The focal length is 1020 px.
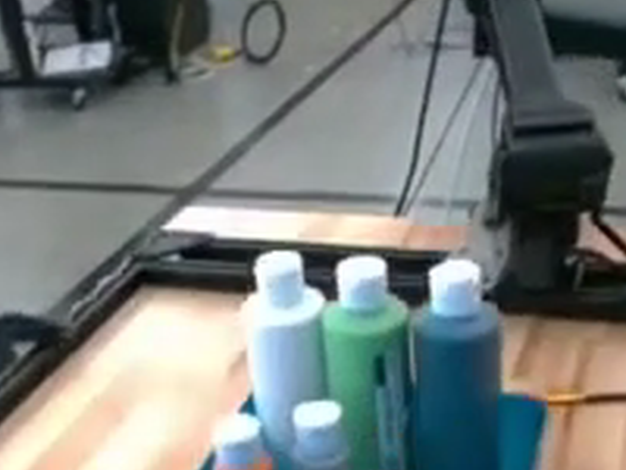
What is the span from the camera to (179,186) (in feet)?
11.75

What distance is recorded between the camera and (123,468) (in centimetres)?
68.6

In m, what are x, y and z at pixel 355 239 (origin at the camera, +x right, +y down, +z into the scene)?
(0.041, 0.007, 0.997)

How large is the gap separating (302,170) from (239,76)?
129.6cm

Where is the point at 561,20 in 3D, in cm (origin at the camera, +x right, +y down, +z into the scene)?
(27.4, -23.3, 116.0)

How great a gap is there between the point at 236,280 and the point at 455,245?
0.675ft

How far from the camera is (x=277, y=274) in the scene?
57.3cm

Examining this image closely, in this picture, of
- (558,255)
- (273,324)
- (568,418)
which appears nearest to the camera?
(273,324)

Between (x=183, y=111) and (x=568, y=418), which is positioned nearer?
(x=568, y=418)

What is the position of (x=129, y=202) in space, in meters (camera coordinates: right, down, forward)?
(-0.622, -0.103, 3.480)

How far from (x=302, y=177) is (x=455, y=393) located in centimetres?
298.4

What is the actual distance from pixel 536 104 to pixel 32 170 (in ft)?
10.88

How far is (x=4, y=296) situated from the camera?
2945 millimetres

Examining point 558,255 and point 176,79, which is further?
point 176,79

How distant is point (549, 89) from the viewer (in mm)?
821

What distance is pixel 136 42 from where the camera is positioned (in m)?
4.77

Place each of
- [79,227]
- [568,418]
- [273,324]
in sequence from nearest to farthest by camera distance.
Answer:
[273,324] → [568,418] → [79,227]

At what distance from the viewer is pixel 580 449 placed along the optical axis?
2.172 ft

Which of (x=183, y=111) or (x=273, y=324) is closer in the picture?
(x=273, y=324)

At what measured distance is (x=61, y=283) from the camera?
9.751 feet

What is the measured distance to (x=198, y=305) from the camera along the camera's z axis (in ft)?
2.96

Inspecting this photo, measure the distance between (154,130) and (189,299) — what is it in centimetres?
332.1

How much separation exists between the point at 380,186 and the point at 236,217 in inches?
93.04
